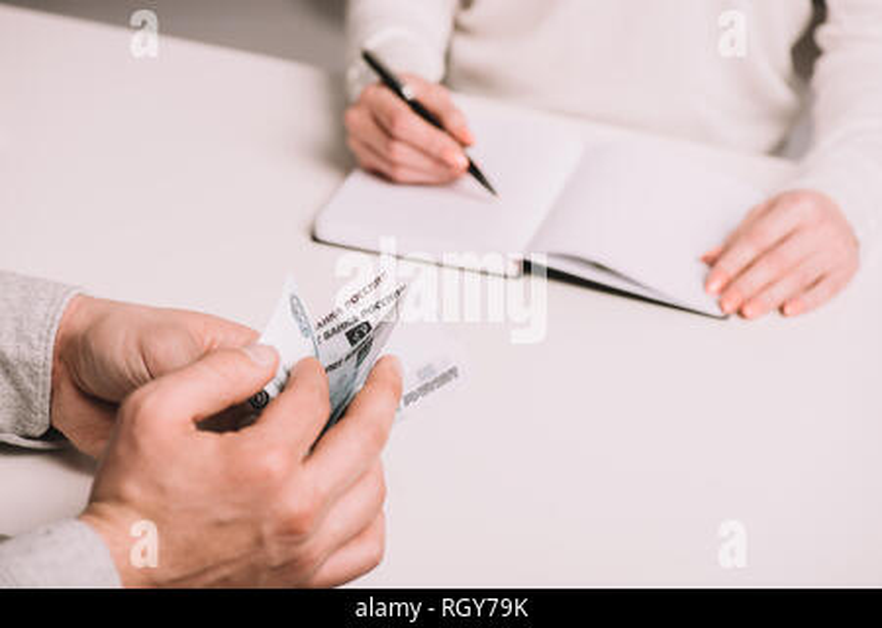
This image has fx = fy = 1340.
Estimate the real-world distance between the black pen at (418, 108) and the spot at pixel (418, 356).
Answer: They're about 24.8 cm apart.
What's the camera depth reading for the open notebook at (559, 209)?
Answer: 83.2 cm or so.
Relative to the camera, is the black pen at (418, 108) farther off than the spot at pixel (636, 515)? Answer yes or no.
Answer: Yes
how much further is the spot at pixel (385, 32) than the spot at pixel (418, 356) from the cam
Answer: 31.0 cm behind.
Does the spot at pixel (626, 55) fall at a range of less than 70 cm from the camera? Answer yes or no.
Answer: No
